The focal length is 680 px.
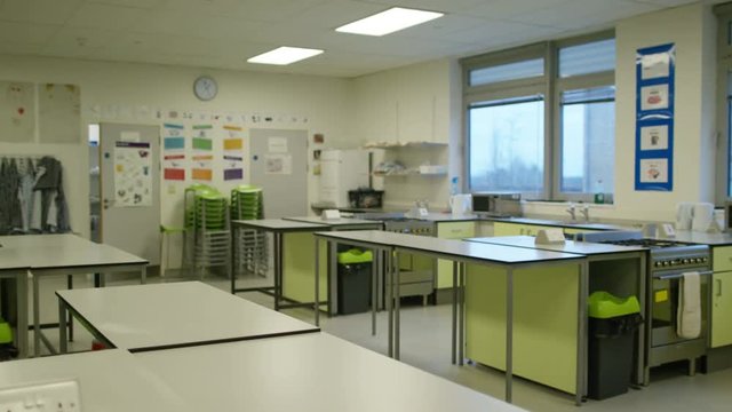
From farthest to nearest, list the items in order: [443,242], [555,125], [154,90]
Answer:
[154,90] > [555,125] > [443,242]

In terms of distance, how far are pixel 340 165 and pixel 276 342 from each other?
735 cm

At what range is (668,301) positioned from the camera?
15.0 feet

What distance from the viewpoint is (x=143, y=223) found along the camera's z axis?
8867 millimetres

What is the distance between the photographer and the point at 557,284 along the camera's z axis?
412 centimetres

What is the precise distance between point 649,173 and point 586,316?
105 inches

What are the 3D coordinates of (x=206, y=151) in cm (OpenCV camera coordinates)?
(-215, -73, 920)

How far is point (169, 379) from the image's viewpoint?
174 centimetres

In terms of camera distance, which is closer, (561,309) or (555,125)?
(561,309)

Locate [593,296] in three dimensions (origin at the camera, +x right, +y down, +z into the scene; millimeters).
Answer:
(1373, 550, 4121)

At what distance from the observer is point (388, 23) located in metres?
6.50

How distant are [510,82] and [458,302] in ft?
11.1

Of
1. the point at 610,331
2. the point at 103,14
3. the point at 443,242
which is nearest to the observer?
the point at 610,331

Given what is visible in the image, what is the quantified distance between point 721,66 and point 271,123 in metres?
5.80

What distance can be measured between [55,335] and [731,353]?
17.2ft

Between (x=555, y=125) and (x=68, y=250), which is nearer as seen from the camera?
(x=68, y=250)

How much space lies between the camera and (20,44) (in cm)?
743

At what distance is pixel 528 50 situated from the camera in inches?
300

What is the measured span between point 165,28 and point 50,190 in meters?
2.84

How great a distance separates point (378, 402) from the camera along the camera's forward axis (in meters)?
1.56

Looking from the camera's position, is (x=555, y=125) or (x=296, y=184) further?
(x=296, y=184)

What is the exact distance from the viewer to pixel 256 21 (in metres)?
6.34

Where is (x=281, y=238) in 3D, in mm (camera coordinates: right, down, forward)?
(-846, 328, 6855)
